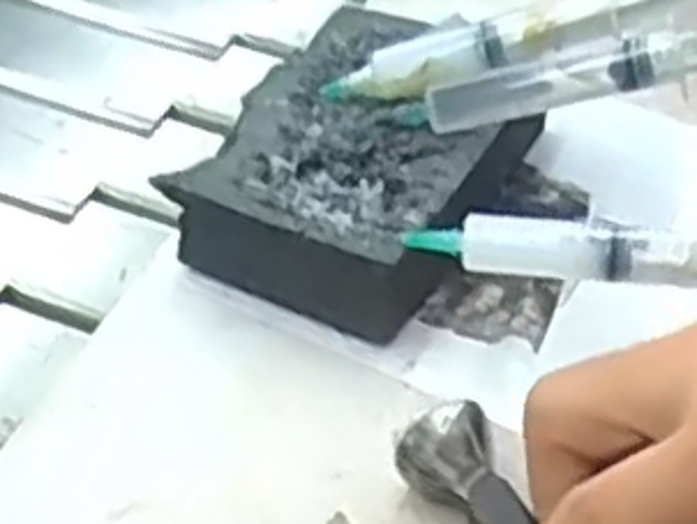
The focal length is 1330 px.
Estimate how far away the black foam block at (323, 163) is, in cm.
44.7
